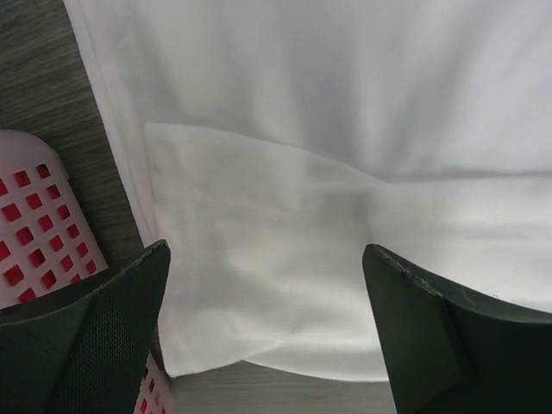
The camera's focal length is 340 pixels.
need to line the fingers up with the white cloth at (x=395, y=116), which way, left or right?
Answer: Right.
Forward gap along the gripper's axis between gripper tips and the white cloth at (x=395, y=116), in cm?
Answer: 3.2 cm.
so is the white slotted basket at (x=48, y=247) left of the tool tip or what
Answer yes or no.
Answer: Yes.
